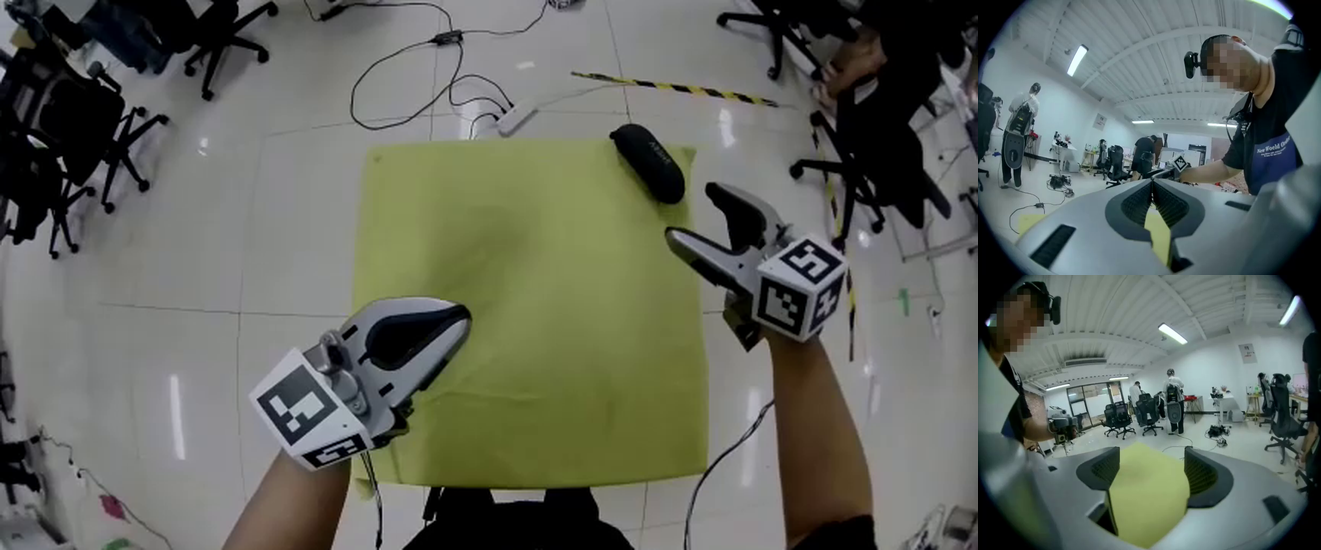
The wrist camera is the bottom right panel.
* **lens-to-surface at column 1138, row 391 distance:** 10 feet
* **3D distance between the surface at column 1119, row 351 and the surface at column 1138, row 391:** 6 feet
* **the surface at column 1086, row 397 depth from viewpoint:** 14 feet
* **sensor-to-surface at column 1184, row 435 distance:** 6 feet
